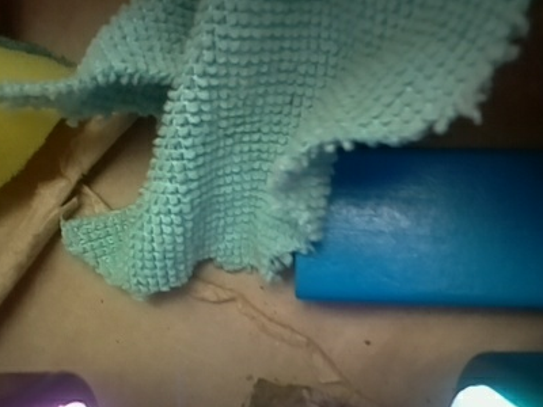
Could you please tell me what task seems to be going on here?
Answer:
Possibly picking up or moving a cloth
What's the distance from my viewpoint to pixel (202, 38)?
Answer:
2.8 in.
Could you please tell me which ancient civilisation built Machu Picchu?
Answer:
The Inca
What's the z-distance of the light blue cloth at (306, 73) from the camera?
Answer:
Around 3.1 in.
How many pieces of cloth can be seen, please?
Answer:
One
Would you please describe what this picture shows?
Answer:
A crumpled, textured light teal cloth lies partly over a smooth blue object on a brown, cardboard-like surface, with part of something yellow at the left edge and the tips of a gripper in the lower corners.
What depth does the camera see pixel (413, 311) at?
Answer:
Its depth is about 3.7 in.
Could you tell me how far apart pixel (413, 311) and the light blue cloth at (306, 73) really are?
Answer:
It's about 2.1 in.
